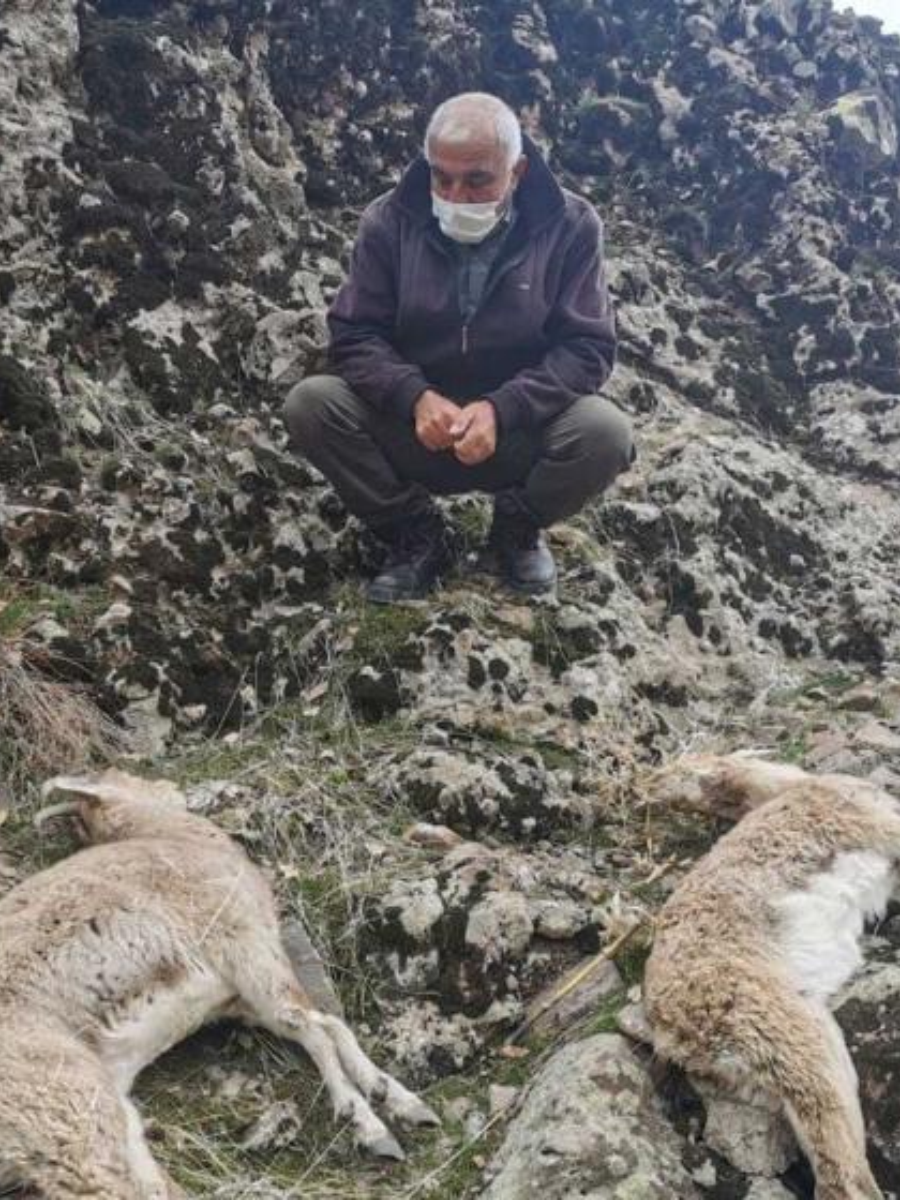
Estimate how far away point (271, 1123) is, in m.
3.053
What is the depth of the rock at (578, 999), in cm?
353.1
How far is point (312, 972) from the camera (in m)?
3.594
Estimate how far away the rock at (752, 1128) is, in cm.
287.1
